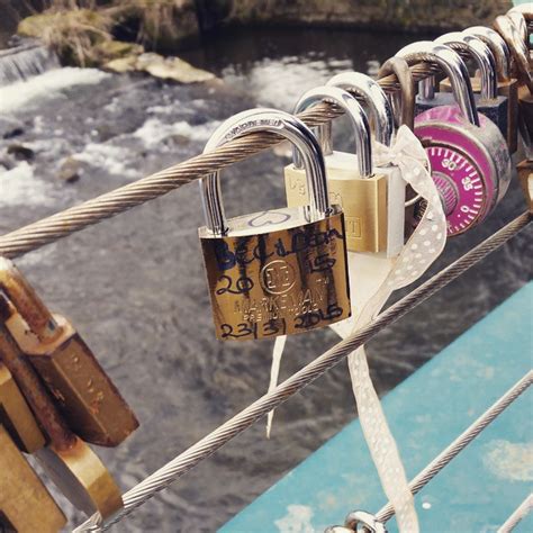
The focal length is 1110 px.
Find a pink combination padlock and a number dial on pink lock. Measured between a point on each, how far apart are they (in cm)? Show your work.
Pink combination padlock: pixel (461, 144), depth ≈ 45.4 cm
Number dial on pink lock: pixel (458, 187), depth ≈ 46.2 cm
Offset across the image ≈ 1.7 cm
Depth offset = 46.2 - 45.4 = 0.8 cm
Straight-line distance = √(offset across the image² + depth offset²) = √(1.7² + 0.8²) = 1.9 cm
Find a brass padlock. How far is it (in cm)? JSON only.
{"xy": [276, 246], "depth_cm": 39.4}
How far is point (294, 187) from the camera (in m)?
0.438
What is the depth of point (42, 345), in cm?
32.3
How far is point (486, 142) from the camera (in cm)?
45.4
